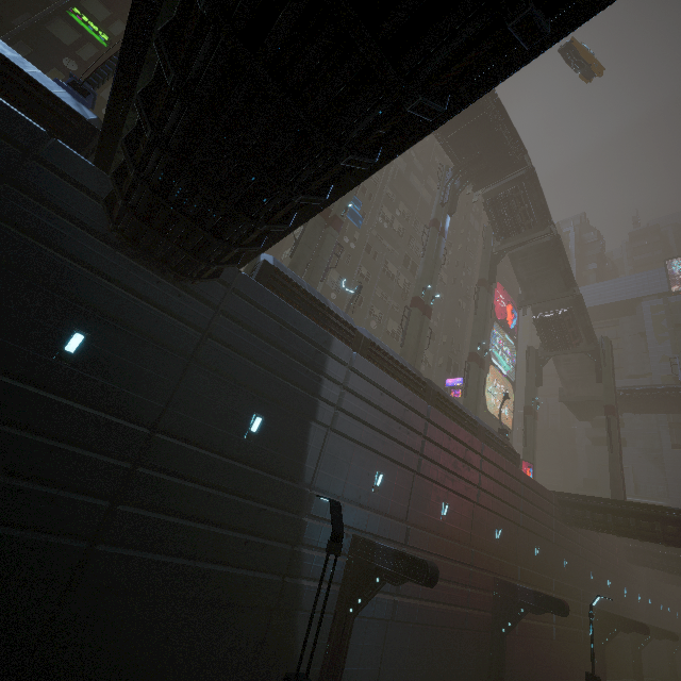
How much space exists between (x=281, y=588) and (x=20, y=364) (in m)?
10.1

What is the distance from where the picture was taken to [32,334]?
8.33m

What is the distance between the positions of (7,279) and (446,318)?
3959cm

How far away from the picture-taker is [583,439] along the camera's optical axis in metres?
60.9

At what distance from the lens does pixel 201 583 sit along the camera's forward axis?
9.67m

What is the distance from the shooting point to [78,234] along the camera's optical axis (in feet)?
29.9

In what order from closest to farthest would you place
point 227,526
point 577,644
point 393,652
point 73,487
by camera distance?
point 73,487 → point 227,526 → point 393,652 → point 577,644

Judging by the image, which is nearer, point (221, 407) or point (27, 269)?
point (27, 269)

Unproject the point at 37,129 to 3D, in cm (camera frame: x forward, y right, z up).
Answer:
(891, -792, 552)

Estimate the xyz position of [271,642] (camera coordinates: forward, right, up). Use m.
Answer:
(10.91, -2.20, -9.67)

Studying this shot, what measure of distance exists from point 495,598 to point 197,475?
18980mm

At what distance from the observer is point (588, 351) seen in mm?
38000

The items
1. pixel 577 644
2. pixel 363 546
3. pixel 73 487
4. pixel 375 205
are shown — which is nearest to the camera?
pixel 73 487

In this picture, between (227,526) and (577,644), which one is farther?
(577,644)

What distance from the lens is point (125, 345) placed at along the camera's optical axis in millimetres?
9586

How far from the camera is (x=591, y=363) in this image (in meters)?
39.4

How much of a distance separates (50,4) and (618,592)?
64794mm

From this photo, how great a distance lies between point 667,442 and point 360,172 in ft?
190

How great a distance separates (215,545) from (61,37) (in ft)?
87.5

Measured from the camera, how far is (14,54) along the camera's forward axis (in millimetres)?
9562

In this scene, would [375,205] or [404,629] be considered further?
[375,205]

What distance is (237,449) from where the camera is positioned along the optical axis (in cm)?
1123

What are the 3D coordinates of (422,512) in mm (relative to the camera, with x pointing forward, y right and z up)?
(16859, 4083, -8509)
